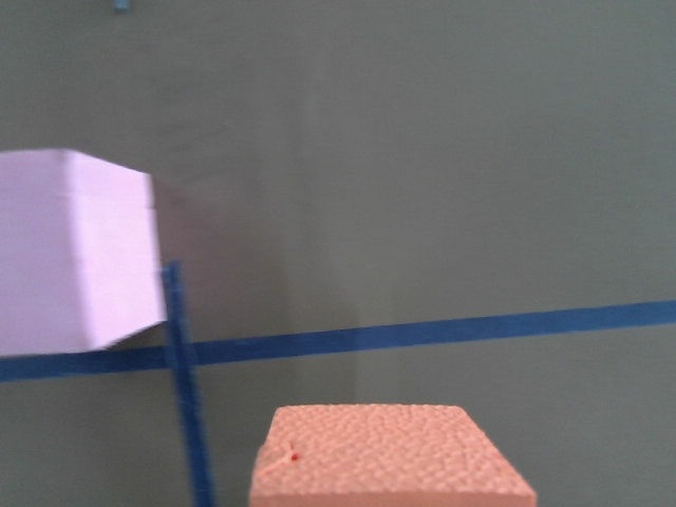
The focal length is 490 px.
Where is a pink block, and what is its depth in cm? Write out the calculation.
Pixel: (327, 454)
Opposite edges: (258, 455), (502, 455)
Apparent size = 502 - 258 = 244 px
Real size ≈ 4.6 cm
Depth = focal length × real size / apparent size = 490 × 4.6 / 244 = 9.2 cm
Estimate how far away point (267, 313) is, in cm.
21.3
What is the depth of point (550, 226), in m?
0.208
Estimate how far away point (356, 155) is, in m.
0.210
